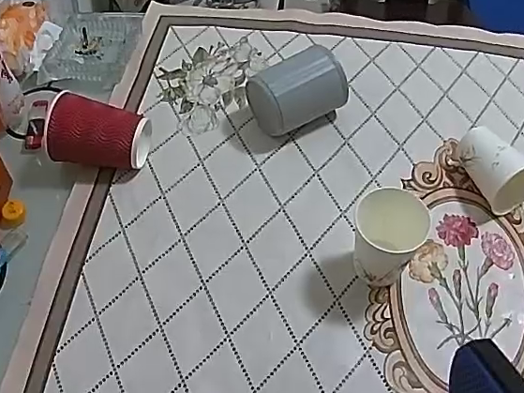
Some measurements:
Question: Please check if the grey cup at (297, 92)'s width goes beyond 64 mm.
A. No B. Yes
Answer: B. Yes

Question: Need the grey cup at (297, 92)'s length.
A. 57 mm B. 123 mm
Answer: B. 123 mm

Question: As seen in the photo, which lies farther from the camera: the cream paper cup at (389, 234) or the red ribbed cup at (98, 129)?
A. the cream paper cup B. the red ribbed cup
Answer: B. the red ribbed cup

